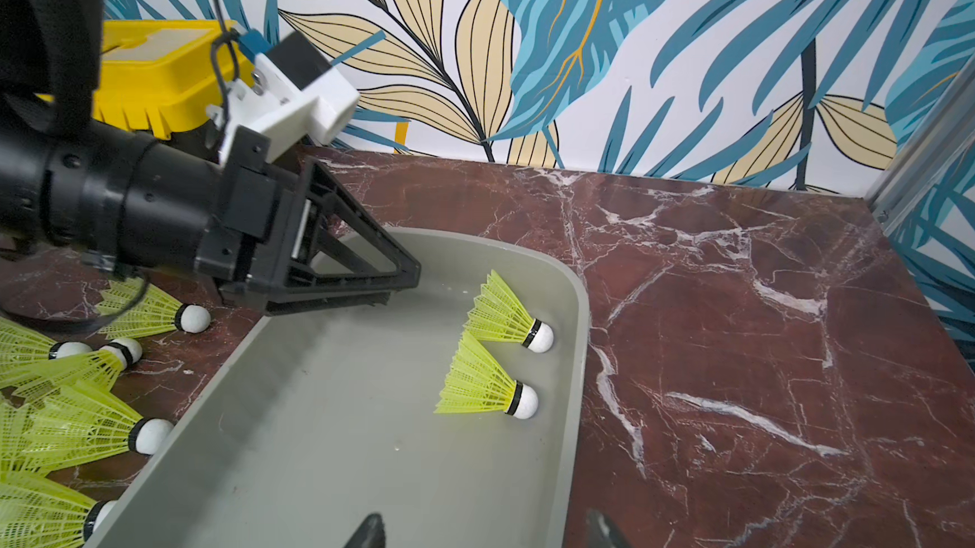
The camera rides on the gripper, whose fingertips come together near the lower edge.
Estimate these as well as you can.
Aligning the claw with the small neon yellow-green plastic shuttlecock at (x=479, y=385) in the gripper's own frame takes 0.5 centimetres left and 8.4 centimetres down.
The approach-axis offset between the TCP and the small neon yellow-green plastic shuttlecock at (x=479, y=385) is 17.3 centimetres.
